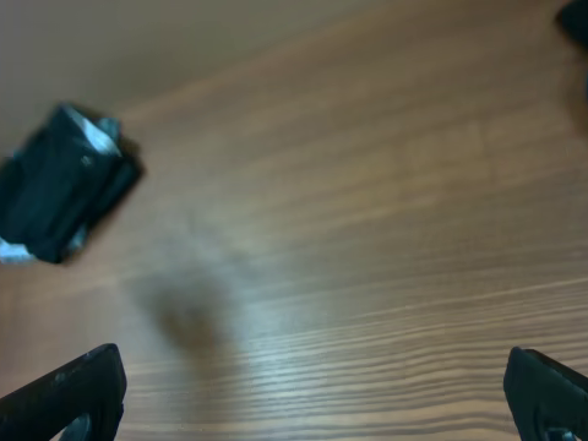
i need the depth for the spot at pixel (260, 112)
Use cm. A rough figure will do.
~66 cm

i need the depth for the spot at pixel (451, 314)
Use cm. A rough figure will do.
~42 cm

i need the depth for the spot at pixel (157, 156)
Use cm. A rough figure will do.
~74 cm

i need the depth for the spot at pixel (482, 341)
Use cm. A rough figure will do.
~39 cm

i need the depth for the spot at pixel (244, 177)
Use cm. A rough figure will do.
~62 cm

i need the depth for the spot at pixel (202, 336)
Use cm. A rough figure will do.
~55 cm

